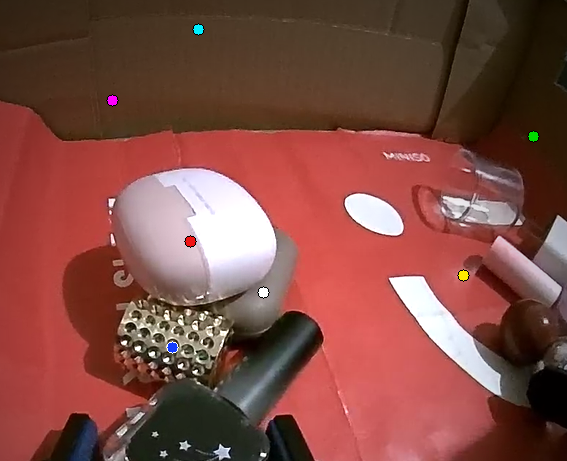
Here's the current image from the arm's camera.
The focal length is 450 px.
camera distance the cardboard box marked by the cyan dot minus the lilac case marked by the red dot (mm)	91
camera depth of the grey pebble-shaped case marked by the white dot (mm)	141
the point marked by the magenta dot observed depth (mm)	217
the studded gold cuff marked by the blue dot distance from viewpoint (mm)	118
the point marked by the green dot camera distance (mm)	283
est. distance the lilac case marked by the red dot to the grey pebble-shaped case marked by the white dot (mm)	34
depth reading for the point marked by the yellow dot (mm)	203
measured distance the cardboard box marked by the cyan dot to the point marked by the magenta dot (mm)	58
